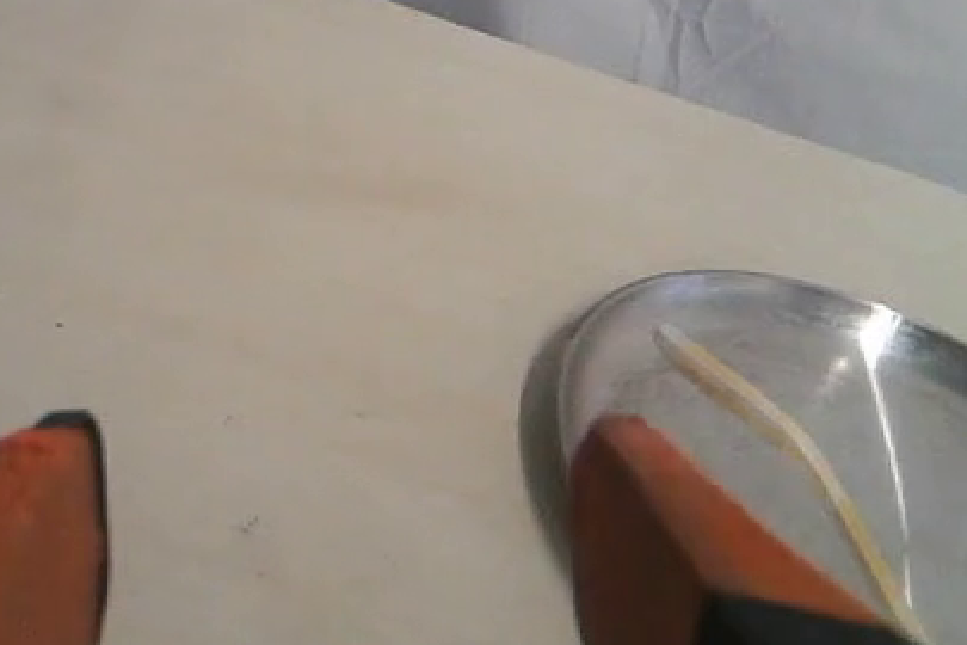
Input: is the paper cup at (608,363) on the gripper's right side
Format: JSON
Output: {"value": null}
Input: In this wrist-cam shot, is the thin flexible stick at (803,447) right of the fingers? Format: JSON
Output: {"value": true}
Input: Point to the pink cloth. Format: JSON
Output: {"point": null}
